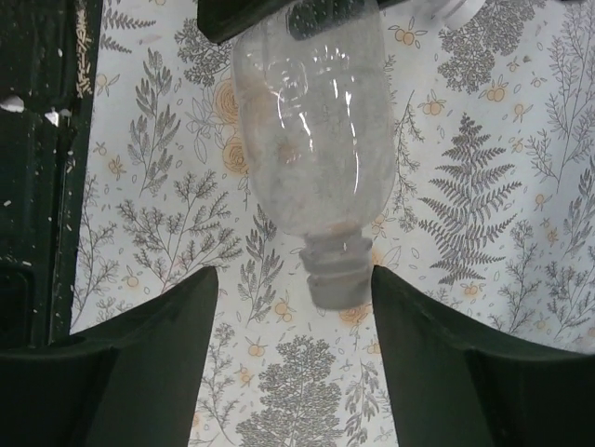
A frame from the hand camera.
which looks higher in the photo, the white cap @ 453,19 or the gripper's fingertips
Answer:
The white cap @ 453,19.
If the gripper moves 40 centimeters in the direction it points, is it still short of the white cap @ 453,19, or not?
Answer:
No.
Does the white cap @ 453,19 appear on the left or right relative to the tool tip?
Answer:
Right!
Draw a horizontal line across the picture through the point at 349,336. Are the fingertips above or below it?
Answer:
Above.
